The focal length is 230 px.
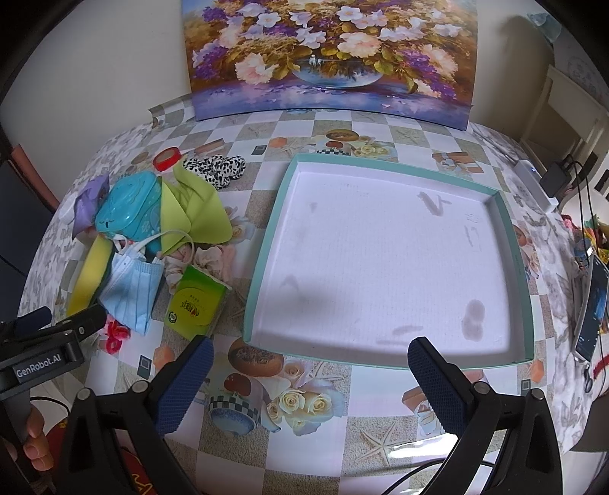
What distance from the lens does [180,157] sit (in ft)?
1.145

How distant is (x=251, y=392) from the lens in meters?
0.185

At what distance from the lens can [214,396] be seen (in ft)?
0.602

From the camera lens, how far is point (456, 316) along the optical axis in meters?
0.200

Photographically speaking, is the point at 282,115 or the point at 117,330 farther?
the point at 282,115

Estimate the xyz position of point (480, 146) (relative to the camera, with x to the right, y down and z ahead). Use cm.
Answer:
(34.1, -24.2, 32.3)

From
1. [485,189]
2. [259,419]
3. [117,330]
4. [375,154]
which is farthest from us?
[375,154]

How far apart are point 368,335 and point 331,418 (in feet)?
0.271

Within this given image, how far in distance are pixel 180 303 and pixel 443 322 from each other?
252mm

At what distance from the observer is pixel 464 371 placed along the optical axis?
17.6 centimetres

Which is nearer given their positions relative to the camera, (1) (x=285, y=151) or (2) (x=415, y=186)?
(2) (x=415, y=186)

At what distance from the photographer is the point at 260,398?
18.3 centimetres

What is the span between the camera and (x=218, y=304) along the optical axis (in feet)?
0.634

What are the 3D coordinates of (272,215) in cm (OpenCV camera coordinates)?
(-3.6, -5.3, 23.1)

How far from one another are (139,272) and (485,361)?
37.0 cm

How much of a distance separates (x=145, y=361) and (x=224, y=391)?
0.104 meters

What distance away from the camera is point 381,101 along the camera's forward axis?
35.3cm
